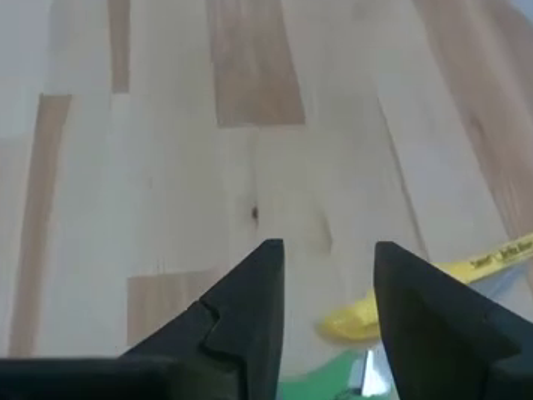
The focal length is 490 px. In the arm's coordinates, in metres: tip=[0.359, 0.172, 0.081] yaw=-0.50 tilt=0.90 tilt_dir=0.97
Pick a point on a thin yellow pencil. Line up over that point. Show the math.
Thin yellow pencil: at (508, 258)
Where the gripper would land: (277, 349)
Offset right in the image ≈ 0.106 m
Offset up in the image ≈ 0.042 m
Image right, in the arm's axes = (cos(yaw), sin(yaw)) = (cos(-0.50), sin(-0.50)) = (0.878, -0.479)
Image up, in the arm's axes = (-sin(yaw), cos(yaw)) = (0.479, 0.878)
Move = offset right · image right + offset up · image up = 0.106 · (0.878, -0.479) + 0.042 · (0.479, 0.878) = (0.113, -0.014) m
Goal = tip + move = (0.359, 0.172) + (0.113, -0.014) = (0.472, 0.158) m
Length of the move = √(0.113² + (-0.014)²) = 0.114 m
Lined up to begin with (within 0.02 m)? 0.114 ≥ 0.02, so no
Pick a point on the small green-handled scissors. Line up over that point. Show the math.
Small green-handled scissors: at (328, 397)
Where the gripper would land: (277, 349)
Offset right in the image ≈ 0.018 m
Offset up in the image ≈ -0.019 m
Image right, in the arm's axes = (cos(yaw), sin(yaw)) = (cos(-0.50), sin(-0.50)) = (0.878, -0.479)
Image up, in the arm's axes = (-sin(yaw), cos(yaw)) = (0.479, 0.878)
Move = offset right · image right + offset up · image up = 0.018 · (0.878, -0.479) + (-0.019) · (0.479, 0.878) = (0.007, -0.025) m
Goal = tip + move = (0.359, 0.172) + (0.007, -0.025) = (0.366, 0.147) m
Length of the move = √(0.007² + (-0.025)²) = 0.026 m
Lined up to begin with (within 0.02 m)? 0.026 ≥ 0.02, so no
